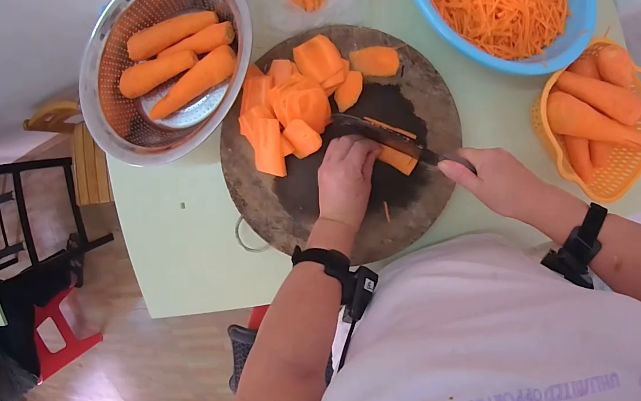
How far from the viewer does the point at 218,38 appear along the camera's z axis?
475 mm

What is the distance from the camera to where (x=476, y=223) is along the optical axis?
49.6cm

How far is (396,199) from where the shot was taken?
19.24 inches

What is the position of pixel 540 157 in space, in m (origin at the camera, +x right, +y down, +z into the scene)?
(0.355, -0.072, 0.493)

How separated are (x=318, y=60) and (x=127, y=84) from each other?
0.315 meters

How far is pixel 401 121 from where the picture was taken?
0.467m

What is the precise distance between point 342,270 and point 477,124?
31.5cm

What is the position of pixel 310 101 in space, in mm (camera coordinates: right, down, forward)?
(-16, -123, 433)

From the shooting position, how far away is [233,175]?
1.657 ft

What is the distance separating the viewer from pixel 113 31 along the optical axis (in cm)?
45.3

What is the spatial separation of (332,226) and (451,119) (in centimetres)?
22.0

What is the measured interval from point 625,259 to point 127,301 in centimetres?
173.0

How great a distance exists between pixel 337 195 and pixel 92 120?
39.4cm

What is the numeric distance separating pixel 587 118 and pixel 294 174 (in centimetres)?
42.6

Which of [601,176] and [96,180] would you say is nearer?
[601,176]

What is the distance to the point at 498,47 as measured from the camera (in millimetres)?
425

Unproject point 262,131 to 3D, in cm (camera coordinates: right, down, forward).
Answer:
(-7.9, -9.0, 46.4)

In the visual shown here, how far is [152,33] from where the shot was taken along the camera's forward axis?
0.478 metres

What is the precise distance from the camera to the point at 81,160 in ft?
3.380

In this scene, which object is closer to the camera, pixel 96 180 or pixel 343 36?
pixel 343 36

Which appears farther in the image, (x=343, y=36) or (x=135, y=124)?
(x=135, y=124)
